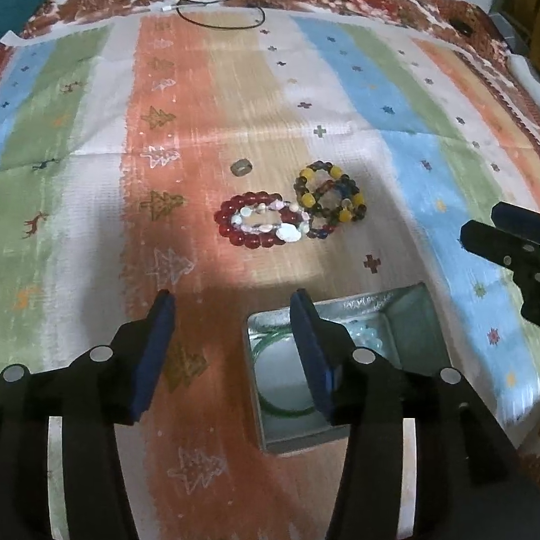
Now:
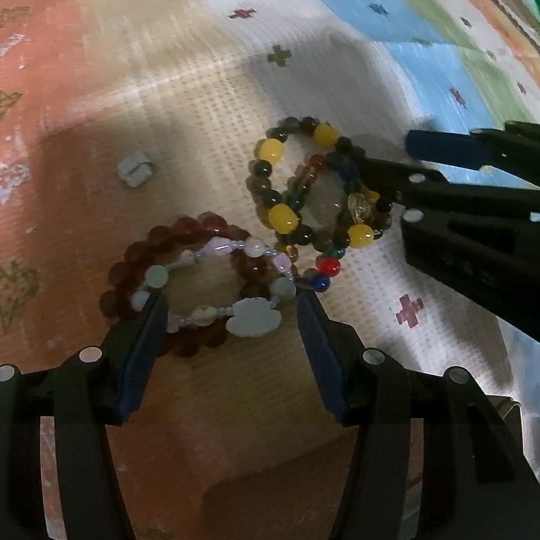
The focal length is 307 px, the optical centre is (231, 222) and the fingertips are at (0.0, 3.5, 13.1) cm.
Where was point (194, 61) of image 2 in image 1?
[276, 126]
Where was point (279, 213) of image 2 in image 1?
[307, 197]
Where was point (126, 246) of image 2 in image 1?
[232, 196]
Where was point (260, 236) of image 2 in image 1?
[297, 205]
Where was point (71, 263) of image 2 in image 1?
[201, 199]
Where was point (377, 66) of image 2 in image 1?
[372, 143]
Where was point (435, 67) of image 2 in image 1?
[412, 147]
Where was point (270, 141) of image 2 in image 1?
[308, 169]
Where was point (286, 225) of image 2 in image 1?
[310, 202]
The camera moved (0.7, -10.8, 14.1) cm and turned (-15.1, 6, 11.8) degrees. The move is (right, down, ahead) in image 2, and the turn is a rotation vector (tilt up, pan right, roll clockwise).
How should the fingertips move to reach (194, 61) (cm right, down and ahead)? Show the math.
Match in image 1: (276, 126)
Lens distortion: too large to triangulate
Estimated depth ≈ 17.0 cm
Right of the camera ≈ -2.3 cm
Down from the camera ≈ -10.0 cm
Offset = (right, down, depth) − fingertips = (-2.3, -10.0, 17.0) − (0.0, 3.5, 13.1) = (-2.3, -13.5, 3.9) cm
Is that point where the fingertips would close? no
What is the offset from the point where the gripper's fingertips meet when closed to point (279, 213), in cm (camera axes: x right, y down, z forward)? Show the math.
Match in image 1: (307, 197)
Lens distortion: small
Corrected for the turn = (307, 197) rotated by (15.1, -6, -11.8) degrees = (262, 101)
Disparity in y = 101 − 213 = -112 px
Pixels from centre = 101 − 222 = -121 px
Depth = (focal length × move down − pixels from centre × move ahead) ÷ disparity = (307 × (-10.8) − (-121) × 14.1) ÷ (-112) = (-3315.6 − (-1706.1)) ÷ (-112) = -1609.5 ÷ (-112) = 14.4 cm
Right of the camera = (x − centre x) × depth ÷ focal length = (279 − 231) × 14.4 ÷ 307 = 2.3 cm
Down from the camera = (y − centre y) × depth ÷ focal length = (213 − 222) × 14.4 ÷ 307 = -0.4 cm
Offset = (right, down, depth) − fingertips = (2.3, -0.4, 14.4) − (0.0, 3.5, 13.1) = (2.3, -3.9, 1.3) cm
Is that point where the fingertips would close? no
